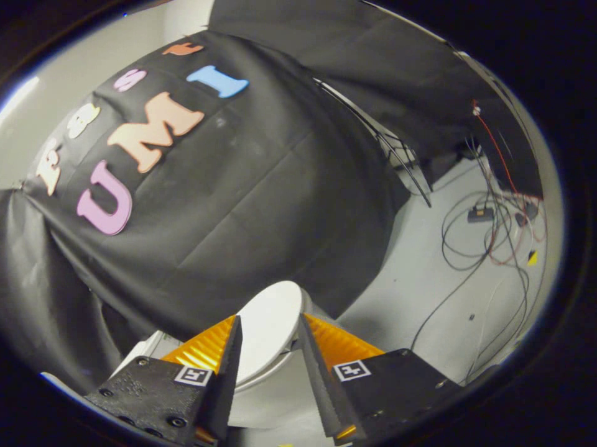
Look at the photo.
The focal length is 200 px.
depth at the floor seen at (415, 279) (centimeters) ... 61.6
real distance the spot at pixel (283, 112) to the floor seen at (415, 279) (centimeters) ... 90.0
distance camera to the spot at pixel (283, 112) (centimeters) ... 70.3
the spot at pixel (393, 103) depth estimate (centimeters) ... 76.4
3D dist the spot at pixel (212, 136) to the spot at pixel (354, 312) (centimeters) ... 96.3
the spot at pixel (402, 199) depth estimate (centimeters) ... 103.7
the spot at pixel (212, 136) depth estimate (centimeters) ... 64.9
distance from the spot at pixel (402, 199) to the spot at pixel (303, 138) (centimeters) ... 69.4
